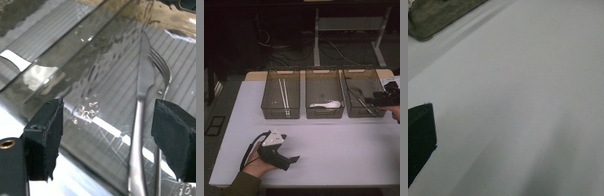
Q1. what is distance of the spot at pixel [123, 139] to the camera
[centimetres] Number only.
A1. 19.6

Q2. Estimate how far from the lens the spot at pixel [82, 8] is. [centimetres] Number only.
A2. 33.3

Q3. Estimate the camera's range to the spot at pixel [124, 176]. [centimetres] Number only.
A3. 17.7

